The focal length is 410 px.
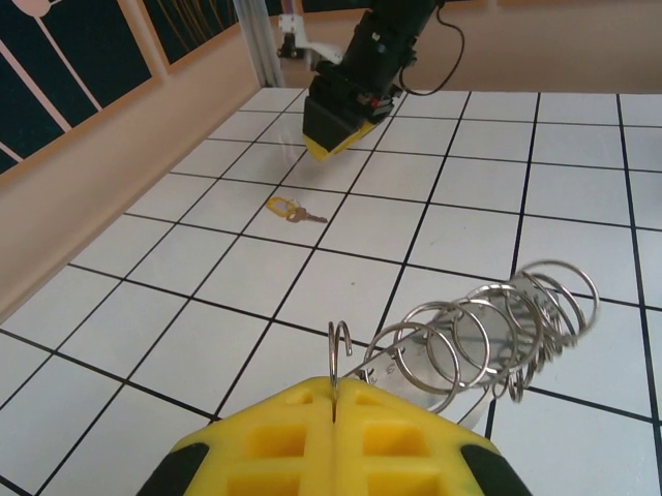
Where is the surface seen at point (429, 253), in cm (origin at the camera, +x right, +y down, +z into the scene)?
(10.2, 0.3, 41.4)

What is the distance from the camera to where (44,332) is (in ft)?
1.395

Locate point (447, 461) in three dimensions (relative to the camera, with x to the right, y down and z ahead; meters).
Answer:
(0.018, 0.031, 0.060)

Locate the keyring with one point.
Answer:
(471, 335)

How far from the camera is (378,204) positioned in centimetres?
48.5

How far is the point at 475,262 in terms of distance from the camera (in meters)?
0.395

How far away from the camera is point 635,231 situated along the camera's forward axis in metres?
0.388

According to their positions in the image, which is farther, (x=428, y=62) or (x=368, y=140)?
(x=428, y=62)

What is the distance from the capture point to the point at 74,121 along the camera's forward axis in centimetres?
52.6

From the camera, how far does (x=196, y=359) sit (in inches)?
14.54

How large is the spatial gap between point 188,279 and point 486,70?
0.594 m

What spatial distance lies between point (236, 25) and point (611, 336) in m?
0.781

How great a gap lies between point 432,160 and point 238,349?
0.339 metres

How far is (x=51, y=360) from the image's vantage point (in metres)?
0.397

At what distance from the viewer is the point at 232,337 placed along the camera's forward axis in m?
0.381

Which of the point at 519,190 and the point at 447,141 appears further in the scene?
the point at 447,141

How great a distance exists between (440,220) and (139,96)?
47.7cm

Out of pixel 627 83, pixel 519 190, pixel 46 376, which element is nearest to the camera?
pixel 46 376
